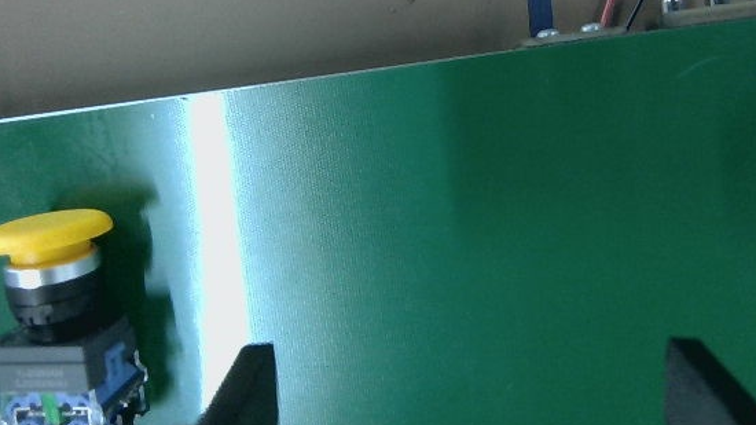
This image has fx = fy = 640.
Along the hand's own axes, what displacement gets it to the yellow cap (cm)? No need to be exact. Tell me briefly. Answer: The yellow cap is 14 cm to the left, 1 cm up and 6 cm forward.
